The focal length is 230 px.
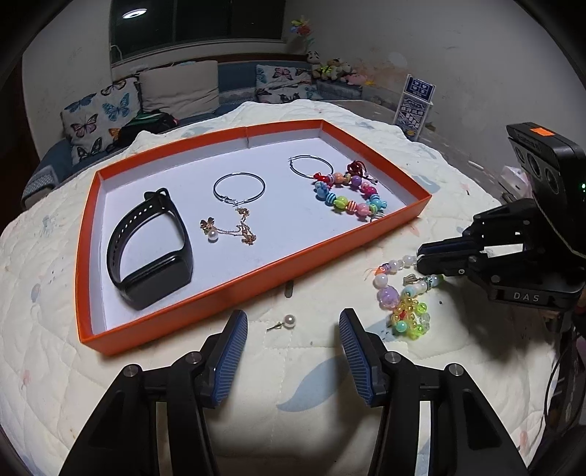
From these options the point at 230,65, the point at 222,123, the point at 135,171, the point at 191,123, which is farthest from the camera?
the point at 230,65

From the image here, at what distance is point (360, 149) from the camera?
24.7 centimetres

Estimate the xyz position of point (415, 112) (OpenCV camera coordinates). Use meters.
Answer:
(0.241, -0.281, 0.331)

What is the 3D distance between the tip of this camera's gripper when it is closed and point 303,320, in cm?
0.8

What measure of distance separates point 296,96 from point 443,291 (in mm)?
2014

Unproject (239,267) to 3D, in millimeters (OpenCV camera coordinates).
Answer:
(-36, 9, 148)

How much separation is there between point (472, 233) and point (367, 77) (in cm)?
222.7

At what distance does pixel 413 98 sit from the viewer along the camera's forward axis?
1.032ft

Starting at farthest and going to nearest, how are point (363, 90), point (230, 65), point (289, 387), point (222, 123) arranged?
point (363, 90) > point (230, 65) > point (222, 123) > point (289, 387)

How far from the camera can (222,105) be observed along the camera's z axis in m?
1.451

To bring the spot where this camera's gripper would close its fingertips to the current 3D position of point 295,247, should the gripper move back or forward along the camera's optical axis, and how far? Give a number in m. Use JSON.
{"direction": "forward", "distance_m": 0.034}

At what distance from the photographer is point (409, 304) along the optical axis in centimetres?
14.0

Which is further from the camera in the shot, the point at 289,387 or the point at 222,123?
the point at 222,123

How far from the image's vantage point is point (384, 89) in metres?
1.463

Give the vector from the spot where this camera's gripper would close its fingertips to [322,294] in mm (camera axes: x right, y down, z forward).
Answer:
(19, -9, 14)

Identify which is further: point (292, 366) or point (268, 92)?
point (268, 92)

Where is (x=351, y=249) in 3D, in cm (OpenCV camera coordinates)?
(4.2, -0.4, 16.3)

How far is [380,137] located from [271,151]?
0.206 metres

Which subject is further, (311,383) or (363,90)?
(363,90)

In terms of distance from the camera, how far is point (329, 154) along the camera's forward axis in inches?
10.43

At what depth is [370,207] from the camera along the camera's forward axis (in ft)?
0.635

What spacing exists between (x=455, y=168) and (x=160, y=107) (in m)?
1.719

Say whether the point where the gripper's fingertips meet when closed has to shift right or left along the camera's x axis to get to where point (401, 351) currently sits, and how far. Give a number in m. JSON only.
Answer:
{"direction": "right", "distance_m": 0.069}

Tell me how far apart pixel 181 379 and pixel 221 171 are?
0.201 meters

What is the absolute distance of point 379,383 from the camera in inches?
2.58

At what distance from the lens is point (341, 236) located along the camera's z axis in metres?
0.135

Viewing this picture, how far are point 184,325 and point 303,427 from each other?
0.086 metres
